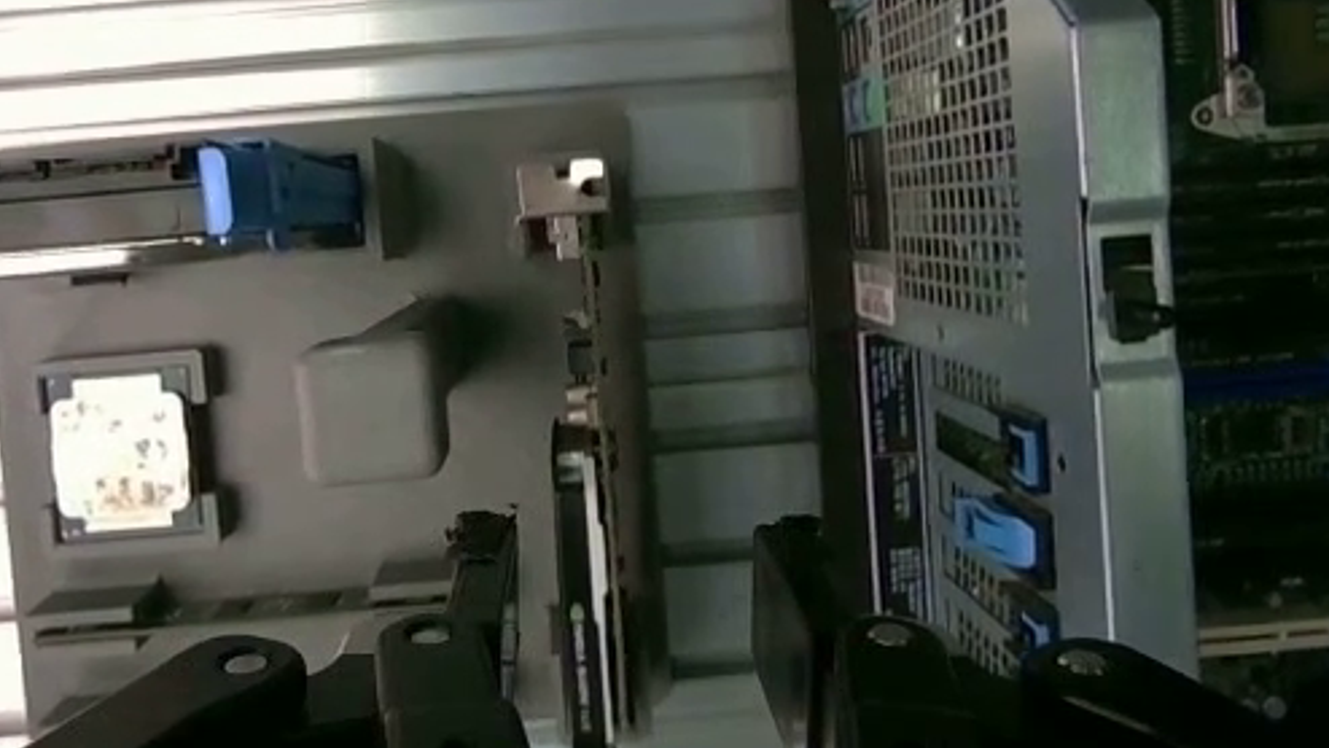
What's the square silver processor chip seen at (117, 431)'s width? 4.4 cm.
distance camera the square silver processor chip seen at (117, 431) 33.8 cm.
